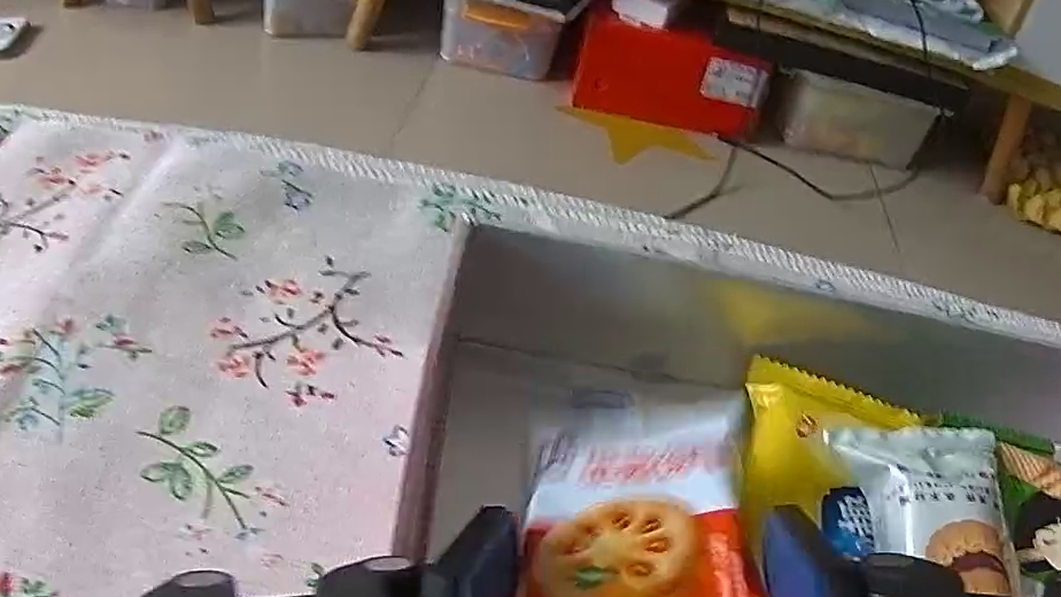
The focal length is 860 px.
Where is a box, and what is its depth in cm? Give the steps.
Pixel: (671, 76)
Edge pixels: (581, 51), (765, 93)
Size in the image = √((765 − 581)² + (93 − 51)²) = 189 px
Physical size ≈ 18.4 cm
Depth = focal length × physical size ÷ size in the image = 860 × 18.4 ÷ 189 = 83.7 cm
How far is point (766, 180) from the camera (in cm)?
83.3
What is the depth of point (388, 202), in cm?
22.9
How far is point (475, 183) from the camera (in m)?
0.244
